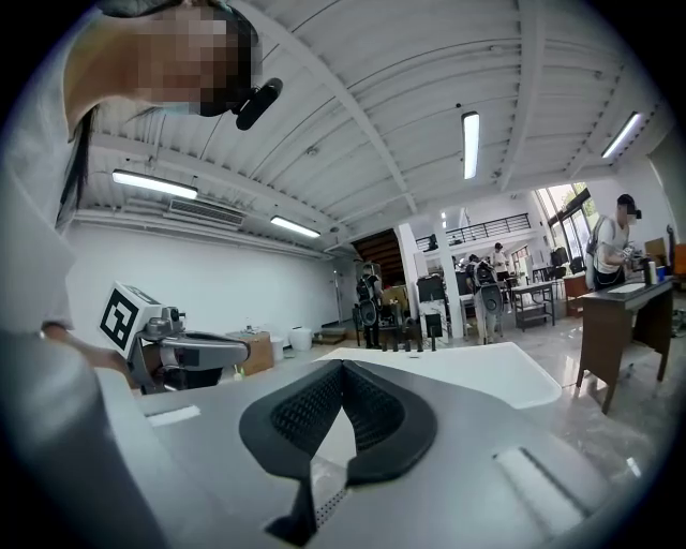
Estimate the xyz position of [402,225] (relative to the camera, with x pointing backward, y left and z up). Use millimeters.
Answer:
(-4112, -1654, 1459)

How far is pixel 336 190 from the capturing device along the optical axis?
259.7 centimetres

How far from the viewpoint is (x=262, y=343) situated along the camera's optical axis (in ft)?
8.377

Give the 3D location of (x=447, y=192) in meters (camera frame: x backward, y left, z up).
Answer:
(-2.777, -2.195, 1.805)

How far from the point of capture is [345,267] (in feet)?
20.400

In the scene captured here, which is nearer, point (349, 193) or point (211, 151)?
point (211, 151)

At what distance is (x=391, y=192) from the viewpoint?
2.784 meters

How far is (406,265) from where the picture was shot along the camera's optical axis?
144.70 inches

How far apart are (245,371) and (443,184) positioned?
15.749 feet

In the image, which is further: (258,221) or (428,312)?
(258,221)

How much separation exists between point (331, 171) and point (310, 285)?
338.6 centimetres

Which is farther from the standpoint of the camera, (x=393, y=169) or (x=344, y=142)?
(x=393, y=169)

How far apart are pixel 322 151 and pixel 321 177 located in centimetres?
48.4

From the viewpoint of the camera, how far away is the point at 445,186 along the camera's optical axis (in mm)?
2566

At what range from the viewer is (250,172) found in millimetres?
1846

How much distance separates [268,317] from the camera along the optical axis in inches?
142.74

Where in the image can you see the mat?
[330,508]

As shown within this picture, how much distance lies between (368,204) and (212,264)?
3388mm
